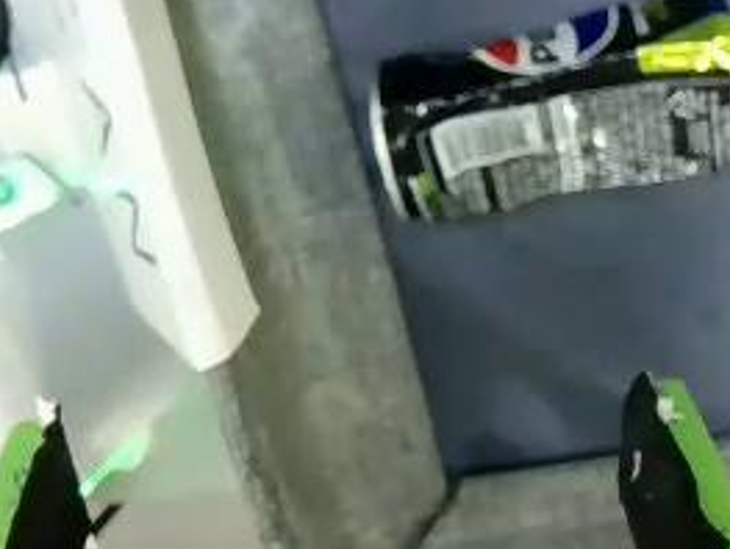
How far does the camera sit from point (351, 253), in centimeters? Round it. Return JSON. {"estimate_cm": 34}
What depth does the camera see point (700, 228) at, in centimeters? Round it. Return JSON. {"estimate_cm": 33}
From the camera, how far is point (362, 361), in centimeters? Round it. Return JSON. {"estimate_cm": 34}
Distance of point (362, 115) from the lens, in centimeters? Round it. Return JSON. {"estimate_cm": 35}
Tell me how far into the scene point (387, 525) sits, measured from the camera. Answer in centimeters. Round it. Return JSON. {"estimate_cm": 35}
Guess how far point (462, 395) is from the lens. Answer in centimeters. Round it. Return JSON. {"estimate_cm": 37}
Quick one: depth of point (589, 442), in centimeters? Round it. Return JSON. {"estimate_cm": 37}
